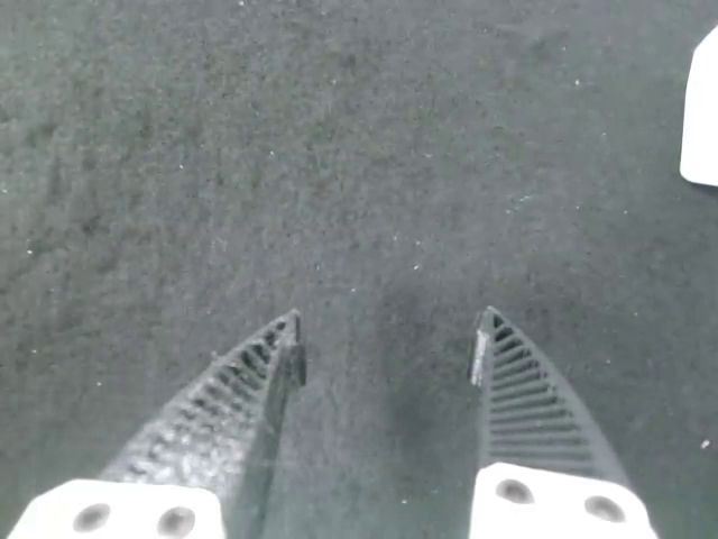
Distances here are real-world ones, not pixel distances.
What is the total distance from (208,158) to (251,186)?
1.9 centimetres

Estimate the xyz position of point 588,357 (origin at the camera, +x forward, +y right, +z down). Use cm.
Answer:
(15.0, 6.9, 2.8)

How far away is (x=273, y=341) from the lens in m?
0.12

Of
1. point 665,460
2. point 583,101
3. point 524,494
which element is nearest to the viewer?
point 524,494

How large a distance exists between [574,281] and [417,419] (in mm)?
64

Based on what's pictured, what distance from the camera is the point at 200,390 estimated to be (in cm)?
9.9

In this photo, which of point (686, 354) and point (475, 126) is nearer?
point (686, 354)

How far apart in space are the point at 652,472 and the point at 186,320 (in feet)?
0.47

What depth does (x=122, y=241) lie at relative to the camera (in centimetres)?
17.1

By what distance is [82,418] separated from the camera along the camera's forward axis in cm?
15.7

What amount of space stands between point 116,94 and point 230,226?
69 mm

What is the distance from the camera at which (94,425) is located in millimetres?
157

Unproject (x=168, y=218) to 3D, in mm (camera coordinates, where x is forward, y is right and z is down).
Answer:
(171, -62, -15)

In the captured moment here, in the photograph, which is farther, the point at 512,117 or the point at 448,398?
the point at 512,117

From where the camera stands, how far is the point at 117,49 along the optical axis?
0.626ft

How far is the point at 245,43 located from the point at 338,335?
0.369 feet

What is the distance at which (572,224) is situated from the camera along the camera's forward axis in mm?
161

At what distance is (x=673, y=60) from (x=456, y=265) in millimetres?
104

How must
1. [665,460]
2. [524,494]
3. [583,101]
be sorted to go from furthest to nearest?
[583,101] > [665,460] > [524,494]

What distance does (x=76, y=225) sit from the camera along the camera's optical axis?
174mm

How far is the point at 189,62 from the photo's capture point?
187 millimetres

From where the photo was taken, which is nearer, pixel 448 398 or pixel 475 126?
pixel 448 398

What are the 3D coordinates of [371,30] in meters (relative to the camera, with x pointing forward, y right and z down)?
(0.184, 0.007, -0.083)
